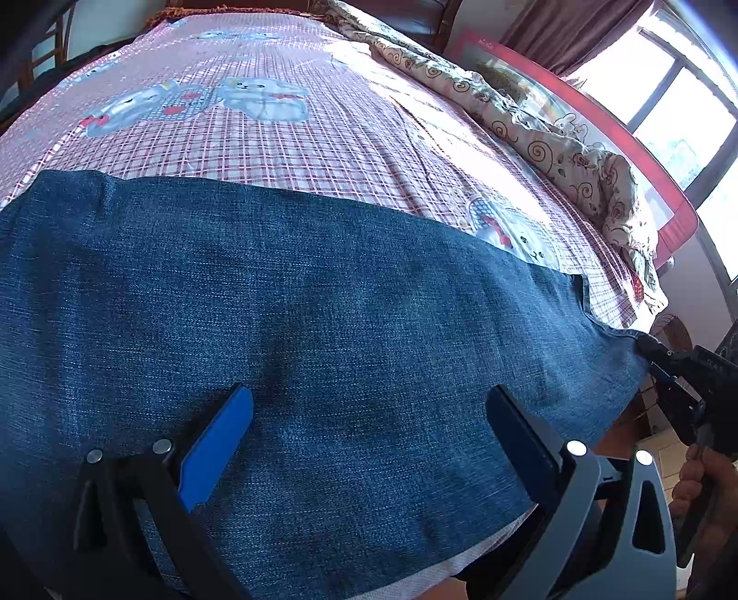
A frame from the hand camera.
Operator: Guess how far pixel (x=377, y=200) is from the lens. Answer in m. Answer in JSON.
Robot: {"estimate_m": 0.20}
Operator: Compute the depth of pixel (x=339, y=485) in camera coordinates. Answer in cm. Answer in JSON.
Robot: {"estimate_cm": 9}
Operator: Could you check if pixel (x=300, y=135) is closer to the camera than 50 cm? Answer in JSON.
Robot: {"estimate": true}
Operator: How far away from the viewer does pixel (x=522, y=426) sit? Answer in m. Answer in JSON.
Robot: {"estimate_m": 0.08}
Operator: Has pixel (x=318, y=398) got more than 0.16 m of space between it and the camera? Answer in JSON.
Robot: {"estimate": false}
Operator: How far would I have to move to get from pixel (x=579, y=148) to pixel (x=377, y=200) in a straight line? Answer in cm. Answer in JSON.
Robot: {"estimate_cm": 59}
